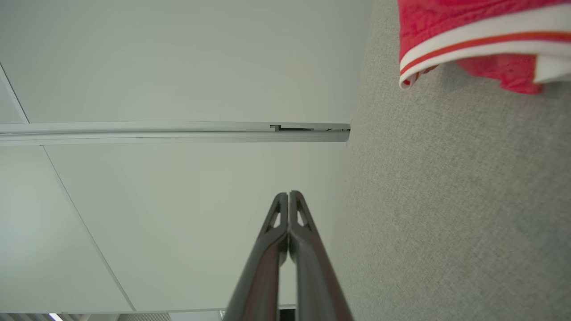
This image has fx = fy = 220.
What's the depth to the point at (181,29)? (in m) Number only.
0.519
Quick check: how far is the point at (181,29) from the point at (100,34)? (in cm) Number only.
19.5
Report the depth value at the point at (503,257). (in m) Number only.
0.124
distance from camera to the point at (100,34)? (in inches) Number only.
19.9
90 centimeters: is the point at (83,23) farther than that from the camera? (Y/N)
N.
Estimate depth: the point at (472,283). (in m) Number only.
0.145
